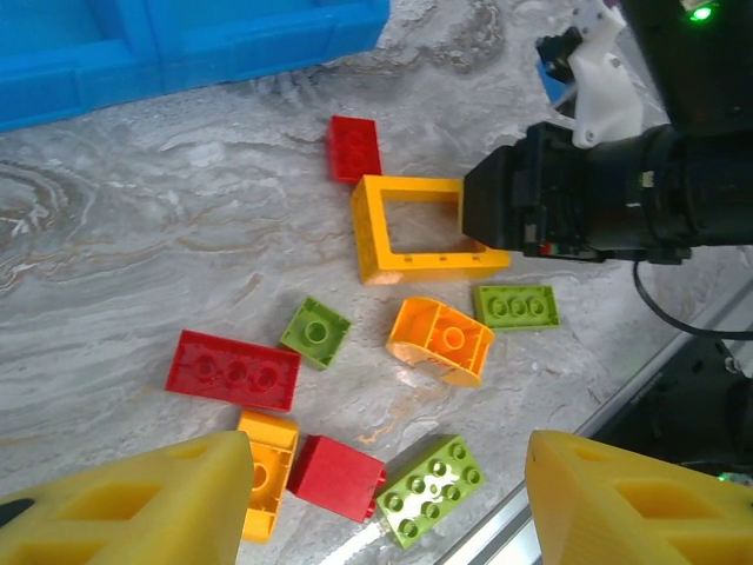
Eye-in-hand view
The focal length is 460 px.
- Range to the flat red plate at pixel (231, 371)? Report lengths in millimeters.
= 243
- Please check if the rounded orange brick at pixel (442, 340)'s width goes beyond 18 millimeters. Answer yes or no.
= Yes.
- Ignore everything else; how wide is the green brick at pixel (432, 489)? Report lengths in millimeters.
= 36
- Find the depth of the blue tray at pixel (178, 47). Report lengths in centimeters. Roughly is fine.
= 24
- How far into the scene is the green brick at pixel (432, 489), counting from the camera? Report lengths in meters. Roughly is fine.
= 0.26
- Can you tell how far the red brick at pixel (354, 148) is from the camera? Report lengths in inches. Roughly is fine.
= 12
